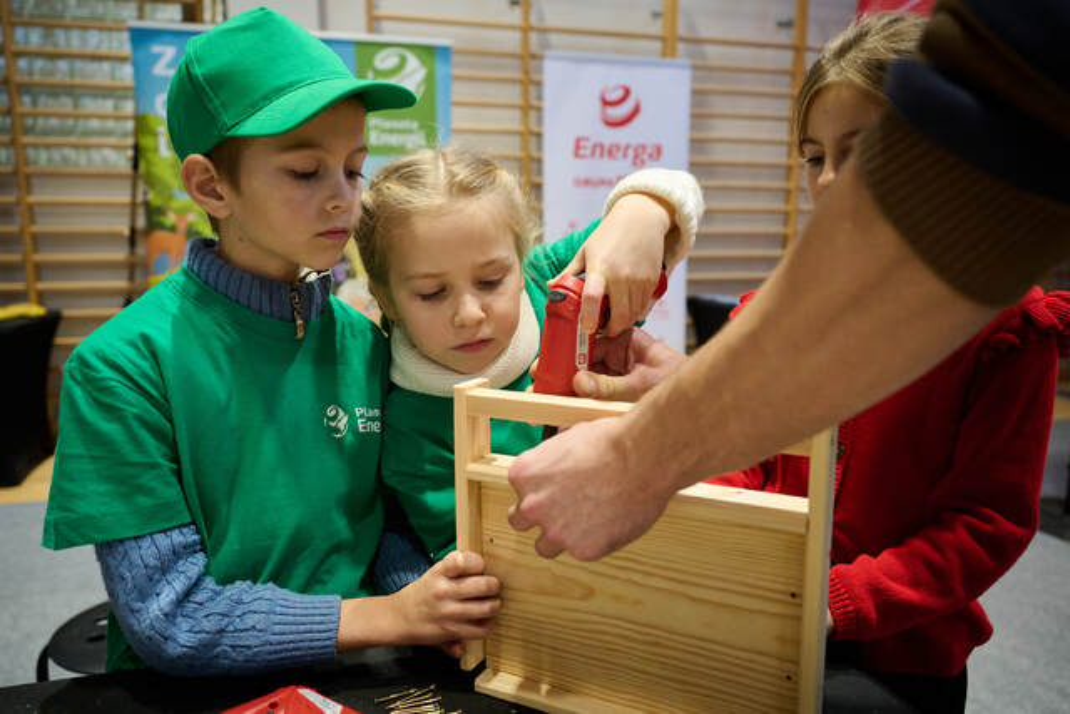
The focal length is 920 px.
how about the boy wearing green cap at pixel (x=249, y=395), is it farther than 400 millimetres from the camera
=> yep
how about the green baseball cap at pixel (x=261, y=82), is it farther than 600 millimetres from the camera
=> yep
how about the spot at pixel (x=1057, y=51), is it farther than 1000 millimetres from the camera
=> nope
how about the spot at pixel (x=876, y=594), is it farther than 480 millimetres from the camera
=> yep
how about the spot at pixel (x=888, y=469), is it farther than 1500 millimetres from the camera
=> nope
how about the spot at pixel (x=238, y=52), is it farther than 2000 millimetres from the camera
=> nope
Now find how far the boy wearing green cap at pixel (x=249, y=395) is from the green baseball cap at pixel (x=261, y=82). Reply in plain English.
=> It's about 300 millimetres.
